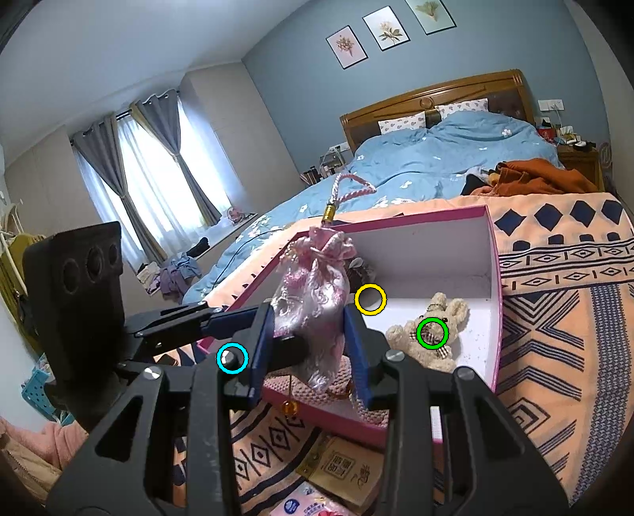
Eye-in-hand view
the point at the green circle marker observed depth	8.0 in
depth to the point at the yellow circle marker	13.2 in
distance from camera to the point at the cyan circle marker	2.9 in
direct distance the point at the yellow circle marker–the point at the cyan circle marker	11.3 in
